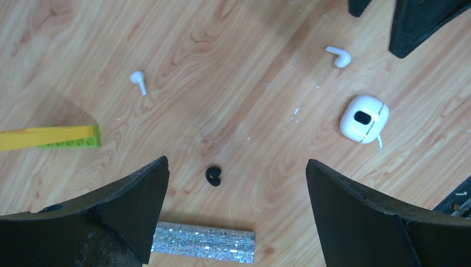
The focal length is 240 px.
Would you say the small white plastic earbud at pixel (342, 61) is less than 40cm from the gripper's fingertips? yep
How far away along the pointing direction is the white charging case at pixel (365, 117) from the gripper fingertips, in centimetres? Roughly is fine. approximately 11cm
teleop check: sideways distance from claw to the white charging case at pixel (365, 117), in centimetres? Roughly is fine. 14cm to the right
